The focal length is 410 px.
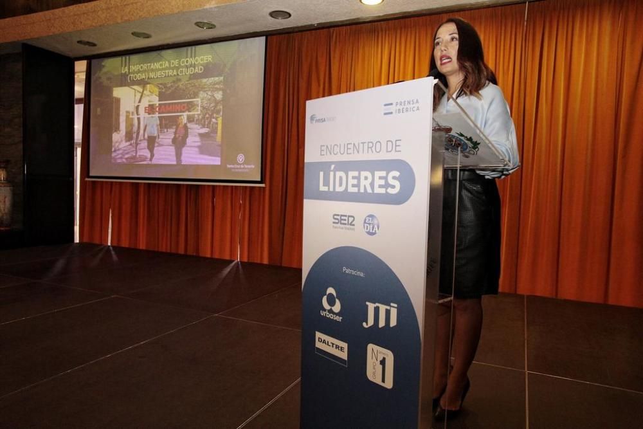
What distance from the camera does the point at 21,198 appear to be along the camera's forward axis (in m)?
5.28

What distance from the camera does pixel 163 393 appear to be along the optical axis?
1.71 m

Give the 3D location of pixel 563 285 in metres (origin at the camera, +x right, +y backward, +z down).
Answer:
(1.94, -3.30, 0.57)

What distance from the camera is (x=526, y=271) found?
3398 mm

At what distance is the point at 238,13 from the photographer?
3898 mm

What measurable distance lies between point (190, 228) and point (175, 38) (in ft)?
7.11

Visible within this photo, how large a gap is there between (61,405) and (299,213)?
2884 millimetres

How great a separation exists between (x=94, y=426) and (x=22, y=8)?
17.2ft

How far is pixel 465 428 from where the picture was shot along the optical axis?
1494mm

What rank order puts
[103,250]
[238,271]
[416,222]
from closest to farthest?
[416,222], [238,271], [103,250]

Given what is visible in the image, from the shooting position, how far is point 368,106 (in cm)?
98

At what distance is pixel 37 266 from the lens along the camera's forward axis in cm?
402

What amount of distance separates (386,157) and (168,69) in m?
4.58

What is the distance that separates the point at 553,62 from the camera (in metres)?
3.31

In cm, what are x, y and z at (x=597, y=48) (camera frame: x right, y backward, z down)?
(213, -318, -128)

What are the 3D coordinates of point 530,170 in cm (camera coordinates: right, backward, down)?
(171, -338, -36)

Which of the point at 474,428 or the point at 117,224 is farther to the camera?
the point at 117,224

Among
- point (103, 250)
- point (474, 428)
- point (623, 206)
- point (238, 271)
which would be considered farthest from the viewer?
point (103, 250)

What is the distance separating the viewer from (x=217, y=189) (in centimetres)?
475

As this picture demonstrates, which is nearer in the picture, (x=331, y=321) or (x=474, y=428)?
(x=331, y=321)

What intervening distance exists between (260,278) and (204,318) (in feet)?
3.93

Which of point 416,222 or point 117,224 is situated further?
point 117,224

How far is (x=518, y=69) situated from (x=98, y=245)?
528 centimetres
